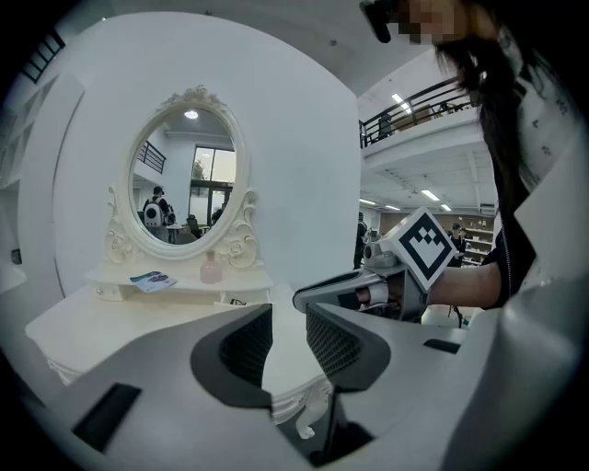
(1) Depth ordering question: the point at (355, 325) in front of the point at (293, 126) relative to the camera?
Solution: Yes
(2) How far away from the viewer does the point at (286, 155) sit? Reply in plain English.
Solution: Depth: 556mm.
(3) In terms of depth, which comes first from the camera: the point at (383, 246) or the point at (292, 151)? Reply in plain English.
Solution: That would be the point at (383, 246).
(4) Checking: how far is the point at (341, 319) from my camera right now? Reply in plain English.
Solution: Approximately 77mm.
